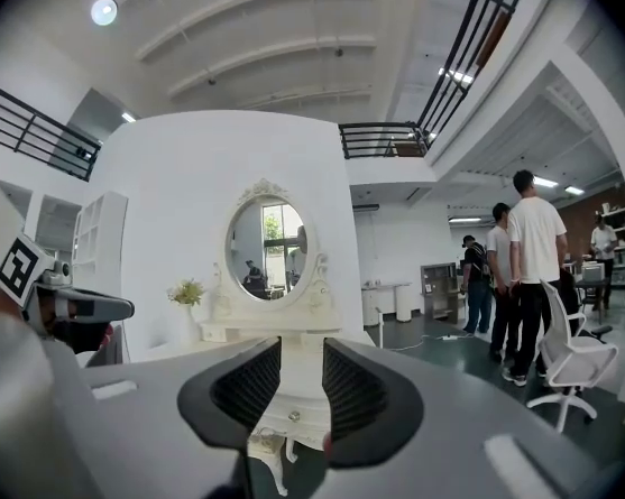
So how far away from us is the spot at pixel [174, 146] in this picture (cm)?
106.5cm
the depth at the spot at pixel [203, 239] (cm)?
89.8cm
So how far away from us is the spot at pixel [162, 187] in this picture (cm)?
101.0cm
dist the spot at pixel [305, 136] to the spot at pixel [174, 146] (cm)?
113.7cm
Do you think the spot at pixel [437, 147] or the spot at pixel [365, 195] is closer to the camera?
the spot at pixel [437, 147]
